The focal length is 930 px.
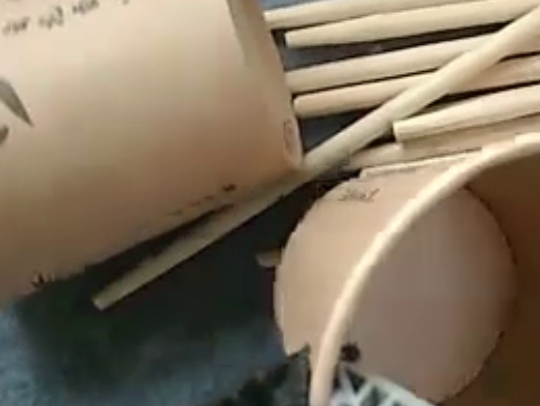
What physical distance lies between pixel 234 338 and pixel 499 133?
80mm

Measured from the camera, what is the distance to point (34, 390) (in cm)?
24.1

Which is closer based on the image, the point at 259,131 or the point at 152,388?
the point at 259,131

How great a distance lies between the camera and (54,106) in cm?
17.6

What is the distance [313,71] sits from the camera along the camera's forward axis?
223 mm

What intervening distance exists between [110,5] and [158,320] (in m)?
0.086

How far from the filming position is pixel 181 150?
0.591ft

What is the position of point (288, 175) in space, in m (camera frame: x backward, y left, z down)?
(-0.216, -0.004, -0.006)

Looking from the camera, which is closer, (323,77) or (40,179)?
(40,179)

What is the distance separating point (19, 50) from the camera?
0.178 metres

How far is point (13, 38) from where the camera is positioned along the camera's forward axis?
17.9cm

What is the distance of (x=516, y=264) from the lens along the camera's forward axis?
0.211 meters

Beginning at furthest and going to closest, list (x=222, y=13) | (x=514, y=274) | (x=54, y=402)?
(x=54, y=402)
(x=514, y=274)
(x=222, y=13)

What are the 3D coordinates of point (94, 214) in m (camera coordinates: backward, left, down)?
(-0.185, 0.034, 0.002)

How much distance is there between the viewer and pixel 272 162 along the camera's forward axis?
190 mm

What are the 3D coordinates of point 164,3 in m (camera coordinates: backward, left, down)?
(-0.175, 0.019, -0.037)

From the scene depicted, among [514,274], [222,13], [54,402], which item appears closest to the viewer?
[222,13]

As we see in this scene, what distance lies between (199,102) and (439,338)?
8.0 cm

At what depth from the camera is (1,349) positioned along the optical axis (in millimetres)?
245

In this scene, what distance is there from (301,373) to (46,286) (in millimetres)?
133

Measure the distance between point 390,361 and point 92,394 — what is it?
0.078 metres

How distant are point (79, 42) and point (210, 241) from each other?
0.068 meters

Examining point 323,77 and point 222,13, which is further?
point 323,77
